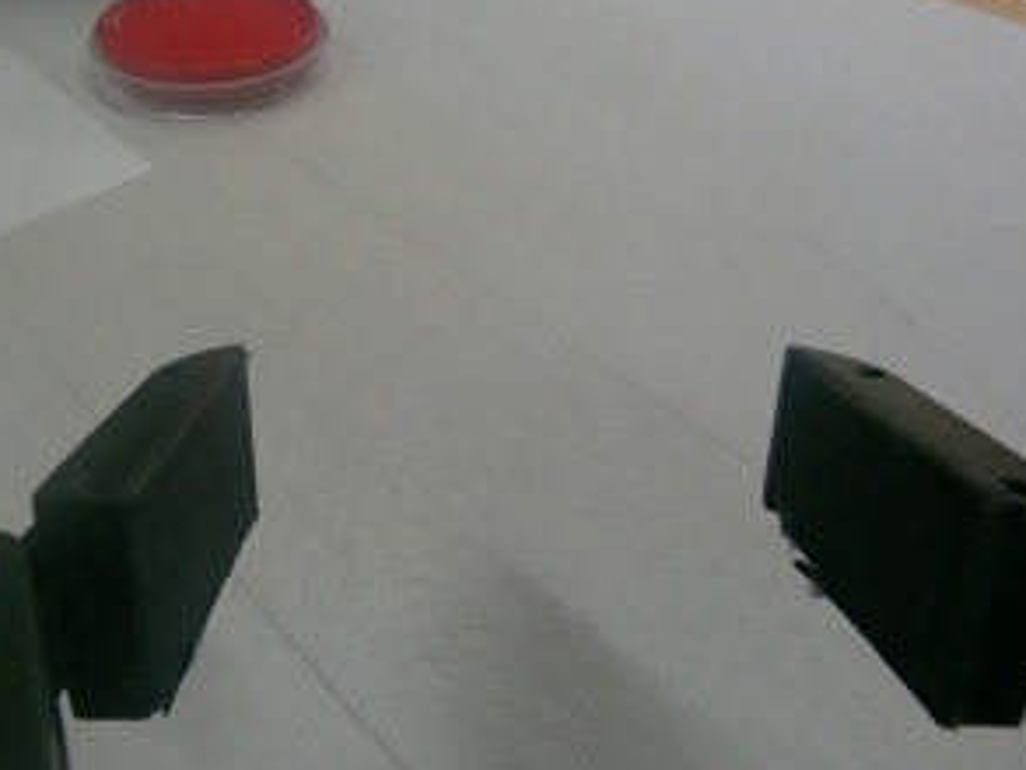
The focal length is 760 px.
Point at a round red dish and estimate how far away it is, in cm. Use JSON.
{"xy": [204, 43], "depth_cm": 25.1}
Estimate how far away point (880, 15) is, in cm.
33.0
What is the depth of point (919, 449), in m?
0.07
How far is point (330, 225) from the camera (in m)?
0.21
